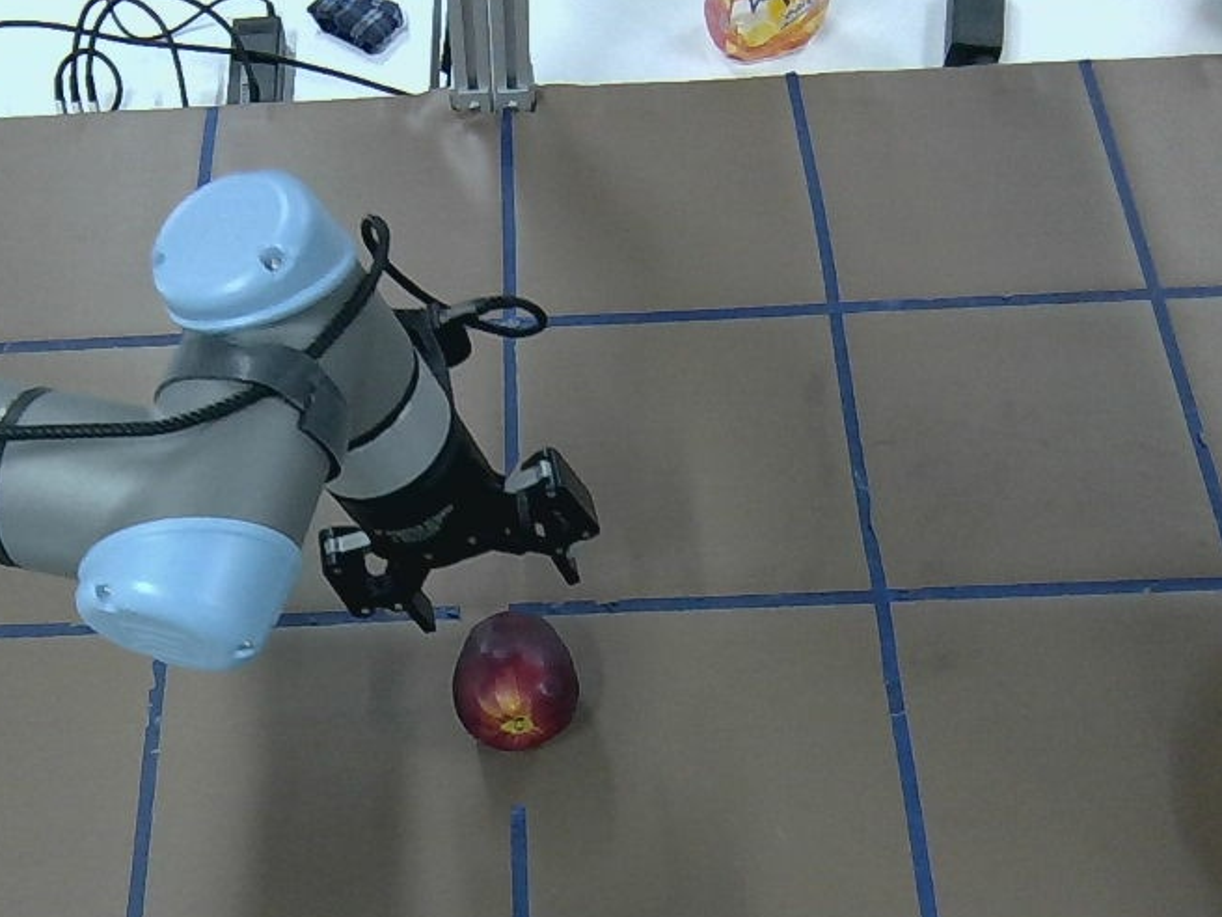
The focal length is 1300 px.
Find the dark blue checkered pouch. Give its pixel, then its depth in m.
(367, 21), 1.208 m
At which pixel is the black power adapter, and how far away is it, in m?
(274, 81), 1.171 m
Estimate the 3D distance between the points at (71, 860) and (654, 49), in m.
0.882
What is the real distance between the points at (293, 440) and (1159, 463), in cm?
67.3
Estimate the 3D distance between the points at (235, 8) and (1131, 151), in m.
0.801
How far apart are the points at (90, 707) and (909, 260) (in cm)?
68.3
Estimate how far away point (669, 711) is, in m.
0.850
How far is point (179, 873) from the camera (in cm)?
82.5
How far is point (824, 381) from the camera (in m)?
0.946
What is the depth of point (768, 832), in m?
0.808
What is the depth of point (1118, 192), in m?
0.996
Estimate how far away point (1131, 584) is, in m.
0.866
